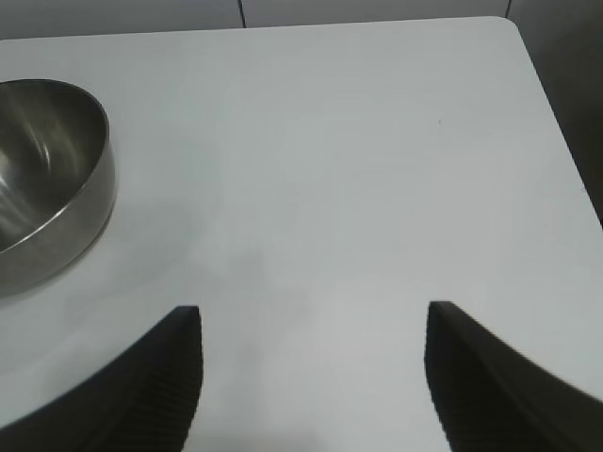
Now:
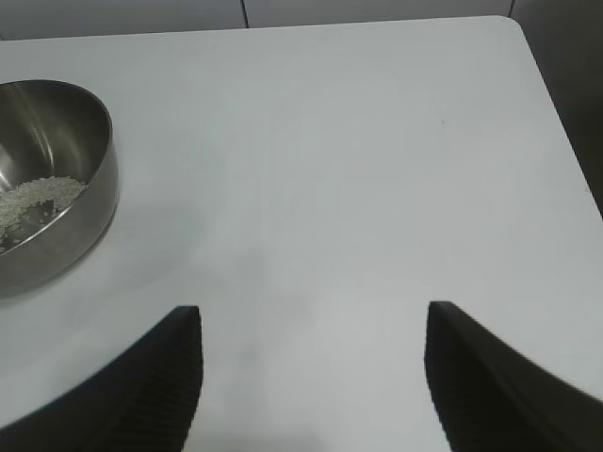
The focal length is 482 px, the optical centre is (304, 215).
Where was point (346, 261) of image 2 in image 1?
[344, 261]
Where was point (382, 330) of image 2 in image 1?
[381, 330]
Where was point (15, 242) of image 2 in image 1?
[12, 242]
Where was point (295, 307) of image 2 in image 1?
[293, 307]
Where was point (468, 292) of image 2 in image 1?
[466, 291]
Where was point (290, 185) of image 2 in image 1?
[288, 185]
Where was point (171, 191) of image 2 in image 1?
[168, 191]
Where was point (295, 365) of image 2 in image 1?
[293, 365]
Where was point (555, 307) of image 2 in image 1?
[553, 306]
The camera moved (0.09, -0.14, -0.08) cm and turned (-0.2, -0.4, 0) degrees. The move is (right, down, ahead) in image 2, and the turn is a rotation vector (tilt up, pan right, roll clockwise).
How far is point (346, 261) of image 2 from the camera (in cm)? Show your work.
In image 1: (344, 261)
Lens distortion: small
With the camera's turn undone = (344, 261) rotated by (0.2, 0.4, 0) degrees = (347, 259)
Disparity in y = 259 - 261 = -2 px, too small to triangulate
Depth by eye ≈ 37.8 cm
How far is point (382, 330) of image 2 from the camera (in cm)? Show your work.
In image 1: (381, 330)
Lens distortion: small
With the camera's turn undone = (381, 330) rotated by (0.2, 0.4, 0) degrees = (384, 328)
Disparity in x = 384 - 382 = 2 px, too small to triangulate
Depth by eye ≈ 33.7 cm
